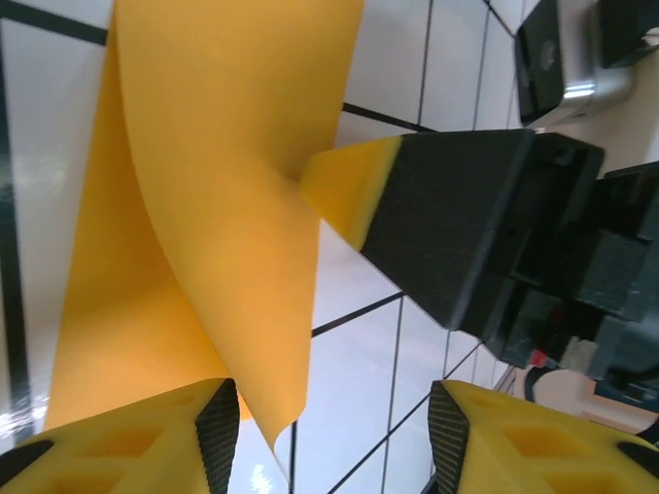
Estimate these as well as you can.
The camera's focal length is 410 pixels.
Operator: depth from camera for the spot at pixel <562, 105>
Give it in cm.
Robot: That's 13.8 cm.
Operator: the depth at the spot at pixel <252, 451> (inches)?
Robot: The camera is 6.4 in from the spot at pixel <252, 451>.
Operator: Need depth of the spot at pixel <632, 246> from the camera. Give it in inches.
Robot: Approximately 3.8 in.
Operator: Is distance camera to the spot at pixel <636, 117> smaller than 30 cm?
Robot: yes
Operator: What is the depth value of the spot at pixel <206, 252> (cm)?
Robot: Estimated at 13.0 cm.
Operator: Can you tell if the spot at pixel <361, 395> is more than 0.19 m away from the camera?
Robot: yes
